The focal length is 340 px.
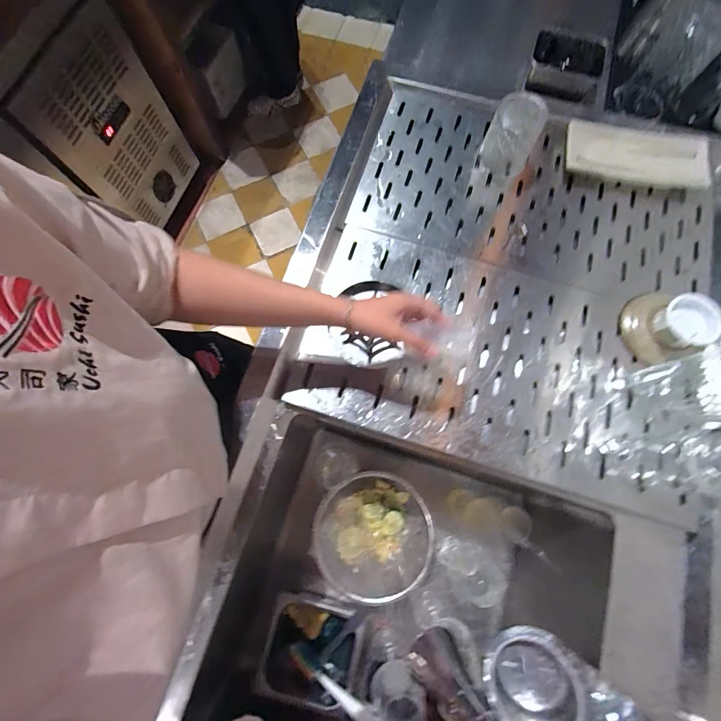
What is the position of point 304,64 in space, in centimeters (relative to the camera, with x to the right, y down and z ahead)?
(-29.6, -157.0, 180.6)

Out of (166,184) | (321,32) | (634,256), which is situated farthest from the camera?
(321,32)

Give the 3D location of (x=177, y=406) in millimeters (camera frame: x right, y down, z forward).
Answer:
(-132, 34, 247)

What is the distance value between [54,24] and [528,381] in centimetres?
143.5

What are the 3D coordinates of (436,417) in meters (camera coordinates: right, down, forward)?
(0.114, 0.085, 0.505)

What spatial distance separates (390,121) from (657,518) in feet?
2.571

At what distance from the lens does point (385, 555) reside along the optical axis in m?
0.717

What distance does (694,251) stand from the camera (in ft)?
1.856

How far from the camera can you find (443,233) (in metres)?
0.590

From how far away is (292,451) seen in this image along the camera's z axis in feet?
2.511

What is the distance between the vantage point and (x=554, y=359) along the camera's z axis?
53.3 cm

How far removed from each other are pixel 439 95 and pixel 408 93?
0.062m

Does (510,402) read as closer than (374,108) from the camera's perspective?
Yes

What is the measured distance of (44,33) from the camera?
34.62 inches

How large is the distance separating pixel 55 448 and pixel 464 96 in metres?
0.825

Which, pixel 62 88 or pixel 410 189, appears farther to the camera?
pixel 62 88

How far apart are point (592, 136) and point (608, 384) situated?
45.6cm

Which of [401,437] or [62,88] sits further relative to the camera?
[62,88]

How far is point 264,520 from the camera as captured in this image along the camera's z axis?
738mm

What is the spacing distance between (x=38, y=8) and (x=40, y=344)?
1.303 metres

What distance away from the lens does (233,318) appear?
0.408 metres

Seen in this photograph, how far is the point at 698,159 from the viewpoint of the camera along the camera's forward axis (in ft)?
1.929

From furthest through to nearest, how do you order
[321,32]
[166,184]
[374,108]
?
[321,32] → [166,184] → [374,108]
